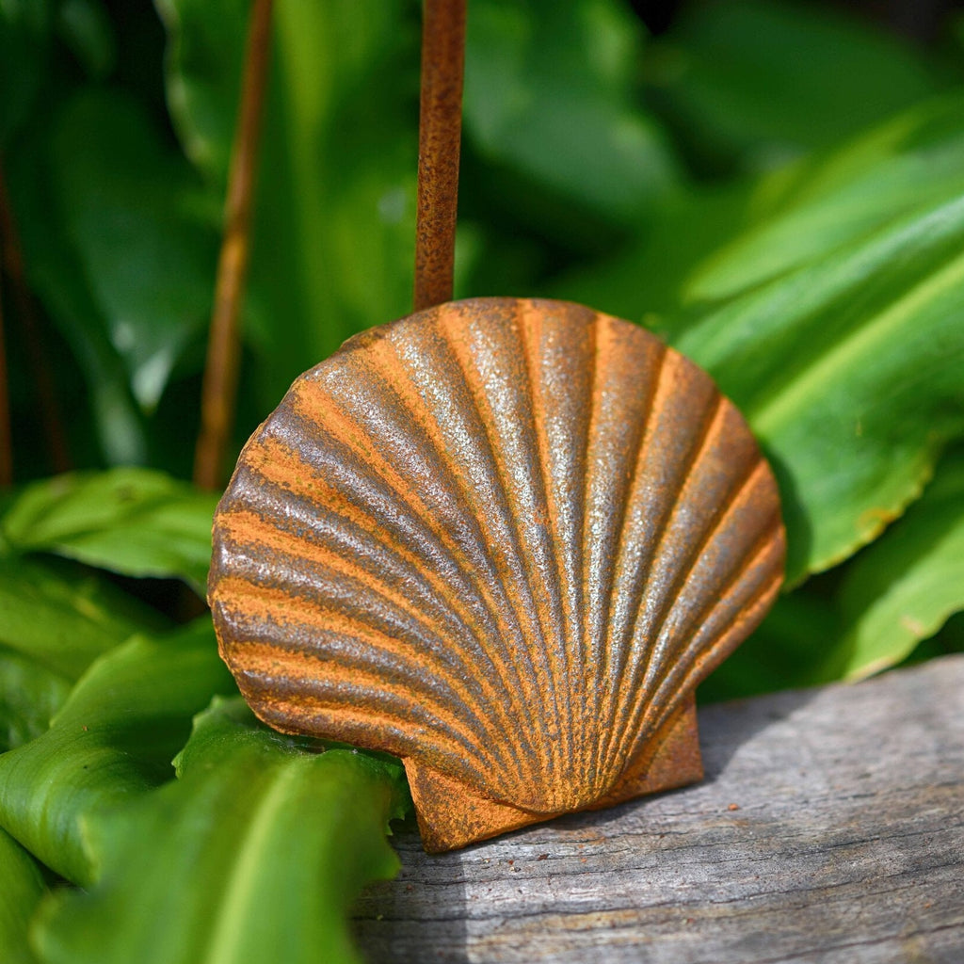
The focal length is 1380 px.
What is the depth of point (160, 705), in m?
0.293
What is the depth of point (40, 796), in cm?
25.5
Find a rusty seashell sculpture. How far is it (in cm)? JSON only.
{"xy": [498, 560], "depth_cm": 26.2}
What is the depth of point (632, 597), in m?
0.268
